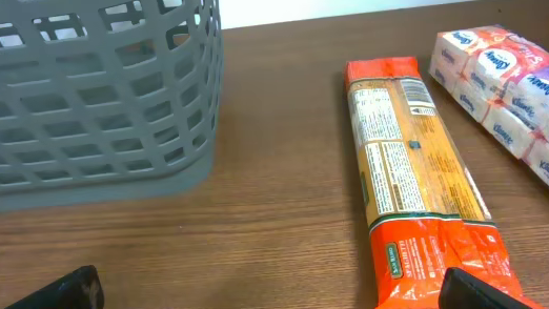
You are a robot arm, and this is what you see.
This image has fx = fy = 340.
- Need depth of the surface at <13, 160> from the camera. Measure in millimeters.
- 252mm
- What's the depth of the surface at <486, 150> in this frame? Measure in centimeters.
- 32.0cm
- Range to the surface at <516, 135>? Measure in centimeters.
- 30.4cm
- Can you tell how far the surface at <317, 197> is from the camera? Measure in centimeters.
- 29.8cm
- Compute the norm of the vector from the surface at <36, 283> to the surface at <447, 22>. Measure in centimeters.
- 60.3cm
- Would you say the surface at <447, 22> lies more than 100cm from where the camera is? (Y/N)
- N
